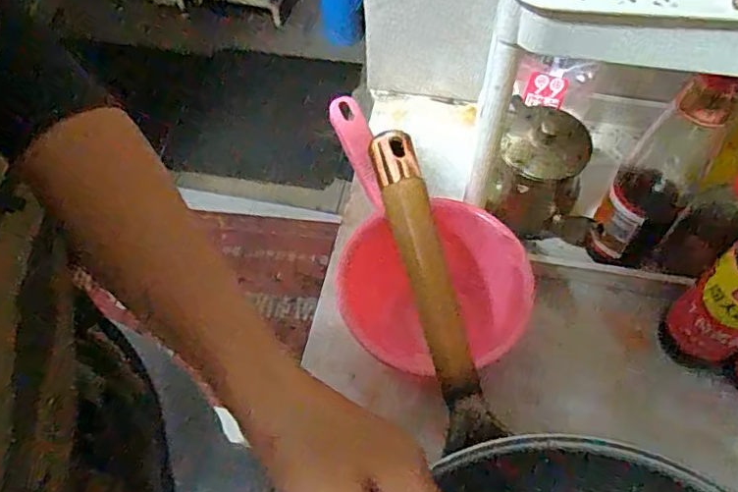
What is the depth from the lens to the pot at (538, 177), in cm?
53.8
